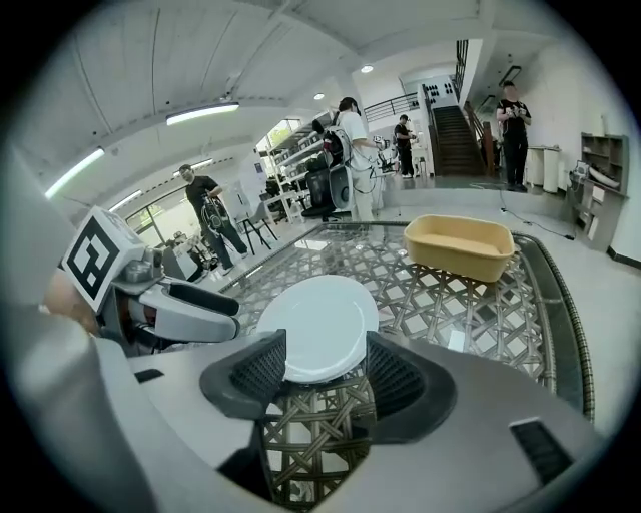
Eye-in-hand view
- Point (420, 194) — depth?
- I'd estimate 218.6 cm.
- Find the distance between point (442, 266) and the camera.
- About 19.1 cm from the camera.
- From the camera's point of view, is point (452, 218) or point (249, 274) farther away?
- I'd go with point (249, 274).
- How far off is point (452, 218) from point (442, 266)?
- My estimate is 11.2 cm.
- Point (290, 253): how much farther than point (430, 313)?
- by 25.9 cm
- What's the distance to point (191, 239) from the camera position?
- Somewhere near 267.1 cm.
- What distance separates point (430, 313) from point (290, 253)?
- Roughly 35.3 cm.
